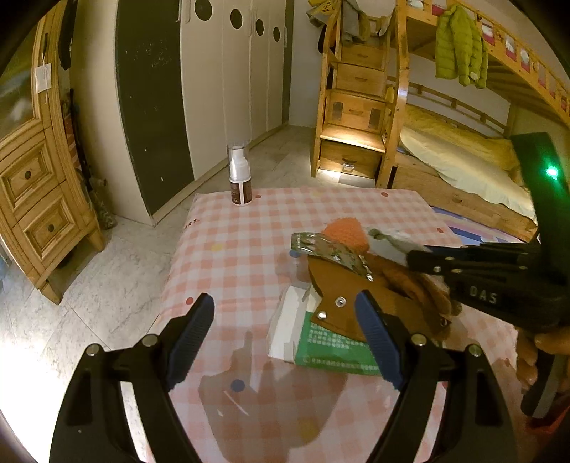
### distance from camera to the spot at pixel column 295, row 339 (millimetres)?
~180 millimetres.

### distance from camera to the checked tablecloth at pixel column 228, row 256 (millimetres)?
~254 millimetres.

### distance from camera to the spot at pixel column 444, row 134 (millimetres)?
~1523 millimetres.

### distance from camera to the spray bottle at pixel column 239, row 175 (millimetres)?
~304 millimetres.

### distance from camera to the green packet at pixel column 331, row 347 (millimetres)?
~150 millimetres.

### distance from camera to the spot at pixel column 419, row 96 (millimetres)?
~1708 millimetres.

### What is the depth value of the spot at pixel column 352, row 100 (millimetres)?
~1243 millimetres.

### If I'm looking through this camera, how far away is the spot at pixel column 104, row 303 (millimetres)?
~612 millimetres.

